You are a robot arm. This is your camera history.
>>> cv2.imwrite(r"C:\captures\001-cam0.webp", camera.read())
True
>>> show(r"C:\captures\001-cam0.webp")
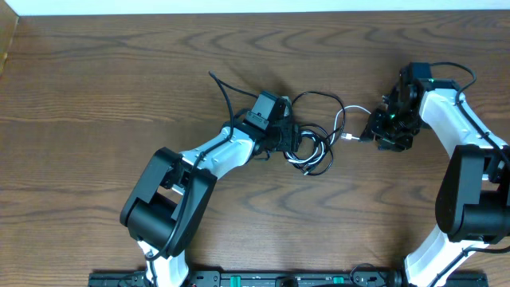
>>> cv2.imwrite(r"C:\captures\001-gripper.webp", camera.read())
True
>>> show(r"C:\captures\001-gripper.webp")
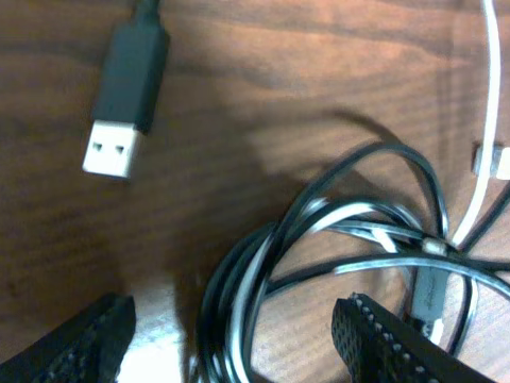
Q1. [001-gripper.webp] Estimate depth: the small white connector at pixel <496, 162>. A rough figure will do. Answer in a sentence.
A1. The small white connector at pixel <496, 162> lies at roughly 0.18 metres from the camera.

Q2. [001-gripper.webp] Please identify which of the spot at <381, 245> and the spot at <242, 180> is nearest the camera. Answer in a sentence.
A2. Of the two, the spot at <381, 245> and the spot at <242, 180>, the one nearest the camera is the spot at <242, 180>.

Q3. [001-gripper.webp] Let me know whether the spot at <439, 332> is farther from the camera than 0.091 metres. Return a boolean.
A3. True

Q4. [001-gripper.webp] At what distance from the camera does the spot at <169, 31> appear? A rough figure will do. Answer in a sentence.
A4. The spot at <169, 31> has a depth from the camera of 0.10 metres.

